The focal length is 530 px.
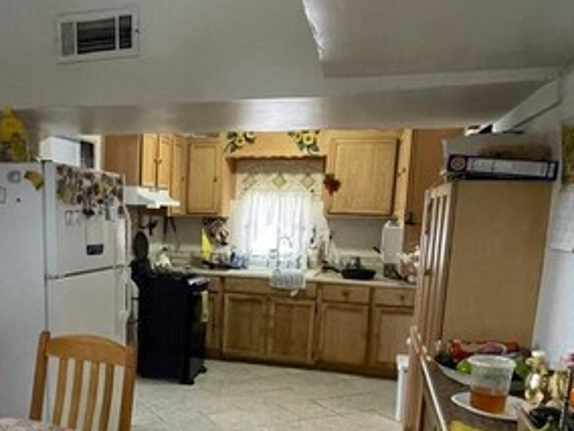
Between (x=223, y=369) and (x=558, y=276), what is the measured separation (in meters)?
3.37

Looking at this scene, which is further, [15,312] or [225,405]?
[225,405]

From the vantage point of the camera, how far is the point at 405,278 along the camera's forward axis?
4970mm

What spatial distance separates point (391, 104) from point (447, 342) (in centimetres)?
121

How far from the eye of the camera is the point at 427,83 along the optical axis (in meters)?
2.52

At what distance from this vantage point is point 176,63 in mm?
2685

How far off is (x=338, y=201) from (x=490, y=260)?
3011 millimetres

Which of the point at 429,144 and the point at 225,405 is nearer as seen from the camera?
the point at 225,405

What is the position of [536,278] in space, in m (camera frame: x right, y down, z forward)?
(0.92, 0.27, 2.30)

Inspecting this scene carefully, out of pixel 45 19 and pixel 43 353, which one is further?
pixel 45 19

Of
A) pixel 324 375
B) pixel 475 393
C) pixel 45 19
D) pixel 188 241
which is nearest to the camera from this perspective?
pixel 475 393

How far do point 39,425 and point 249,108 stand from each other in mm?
1911

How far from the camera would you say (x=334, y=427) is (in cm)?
363

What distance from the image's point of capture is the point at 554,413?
1.51 m

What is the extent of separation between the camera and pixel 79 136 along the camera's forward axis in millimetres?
4060

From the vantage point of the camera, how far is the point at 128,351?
170cm

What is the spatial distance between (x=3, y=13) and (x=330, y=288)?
3.34 metres

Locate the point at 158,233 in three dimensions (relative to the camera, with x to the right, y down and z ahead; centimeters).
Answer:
(-144, 21, 570)

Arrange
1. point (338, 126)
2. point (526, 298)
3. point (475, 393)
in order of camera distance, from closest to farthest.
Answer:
1. point (475, 393)
2. point (526, 298)
3. point (338, 126)

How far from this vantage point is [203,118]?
3.12 meters

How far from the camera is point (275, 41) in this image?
263cm

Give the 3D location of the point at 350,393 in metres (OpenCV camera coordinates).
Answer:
(0.49, 1.48, 4.40)

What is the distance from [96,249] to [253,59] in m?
1.41
